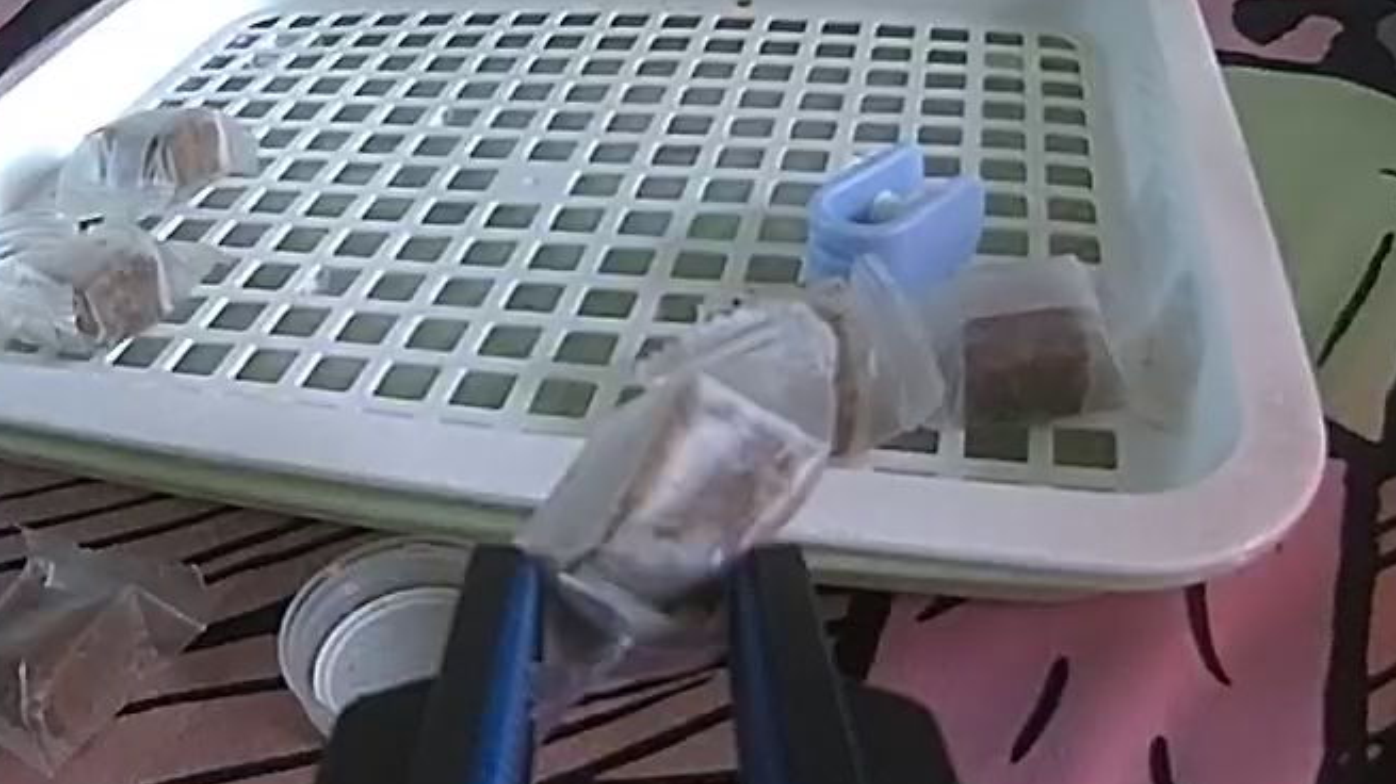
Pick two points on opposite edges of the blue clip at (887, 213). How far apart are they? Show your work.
Real size ≈ 3.6 cm
Endpoints: (808, 204), (984, 226)
Apparent size = sqrt((984 - 808)^2 + (226 - 204)^2) = 177 px
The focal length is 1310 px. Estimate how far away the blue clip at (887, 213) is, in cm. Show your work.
Distance = focal length * real size / apparent size = 1310 * 3.6 / 177 = 26.6 cm
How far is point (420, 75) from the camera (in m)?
0.369
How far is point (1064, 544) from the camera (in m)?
0.166
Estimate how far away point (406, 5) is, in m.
0.414
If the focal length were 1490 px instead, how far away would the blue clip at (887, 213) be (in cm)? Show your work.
Distance = focal length * real size / apparent size = 1490 * 3.6 / 177 = 30.3 cm
